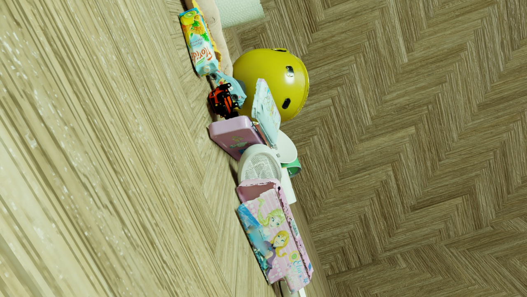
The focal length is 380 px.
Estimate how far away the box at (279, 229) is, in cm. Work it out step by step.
Endpoints: (252, 179), (294, 292)
Real span: about 22.1 cm
Span in the image = sqrt((294 - 252)^2 + (292 - 179)^2) = 121 px
Distance from the camera = focal length * real span / span in the image = 380 * 22.1 / 121 = 69.4 cm
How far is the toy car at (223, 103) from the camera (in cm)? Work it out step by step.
Endpoints: (217, 86), (229, 118)
Real span: about 6.5 cm
Span in the image = sqrt((229 - 217)^2 + (118 - 86)^2) = 34 px
Distance from the camera = focal length * real span / span in the image = 380 * 6.5 / 34 = 72.6 cm
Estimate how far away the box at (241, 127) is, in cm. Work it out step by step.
Endpoints: (229, 82), (229, 154)
Real span: about 13.5 cm
Span in the image = 154 - 82 = 72 px
Distance from the camera = focal length * real span / span in the image = 380 * 13.5 / 72 = 71.2 cm
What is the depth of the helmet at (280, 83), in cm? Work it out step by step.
Endpoints: (233, 76), (308, 76)
Real span: about 19.5 cm
Span in the image = 308 - 233 = 75 px
Distance from the camera = focal length * real span / span in the image = 380 * 19.5 / 75 = 98.8 cm
